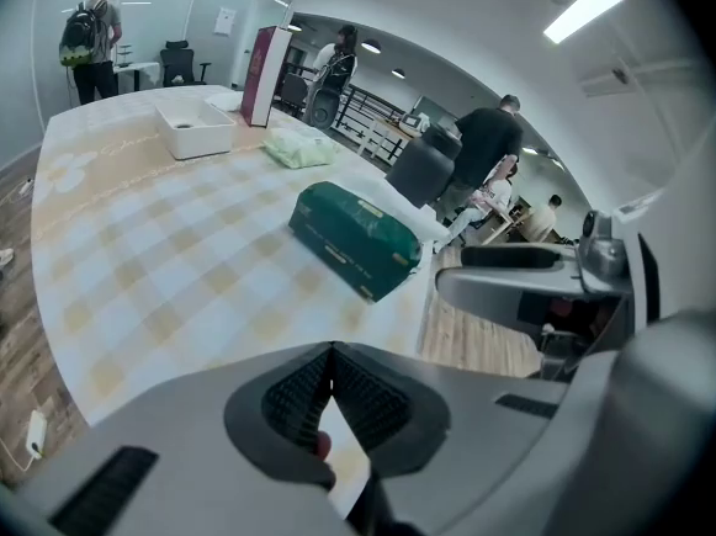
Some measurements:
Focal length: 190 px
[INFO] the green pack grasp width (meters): 0.093
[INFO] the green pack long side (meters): 0.156
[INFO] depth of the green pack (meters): 0.202
